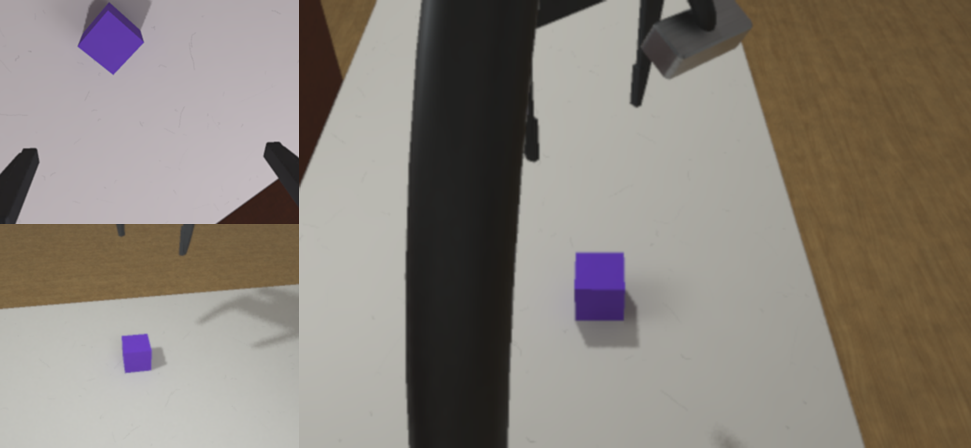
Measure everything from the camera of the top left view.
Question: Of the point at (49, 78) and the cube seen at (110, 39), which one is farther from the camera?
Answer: The point at (49, 78).

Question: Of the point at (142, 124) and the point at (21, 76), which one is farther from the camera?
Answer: The point at (142, 124).

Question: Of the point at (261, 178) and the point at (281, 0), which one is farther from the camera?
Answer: The point at (261, 178).

